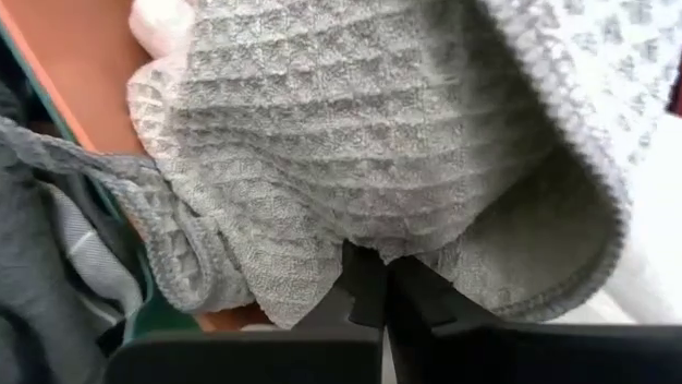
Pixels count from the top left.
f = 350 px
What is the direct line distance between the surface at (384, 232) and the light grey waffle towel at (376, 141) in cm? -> I get 2.6 centimetres.
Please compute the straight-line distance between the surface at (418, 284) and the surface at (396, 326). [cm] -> It's about 1.5 centimetres.
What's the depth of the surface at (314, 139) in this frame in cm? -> Maybe 8.3 centimetres.
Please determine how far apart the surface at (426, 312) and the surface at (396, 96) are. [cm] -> About 4.3 centimetres, straight-line.
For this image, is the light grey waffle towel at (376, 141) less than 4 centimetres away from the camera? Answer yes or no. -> no
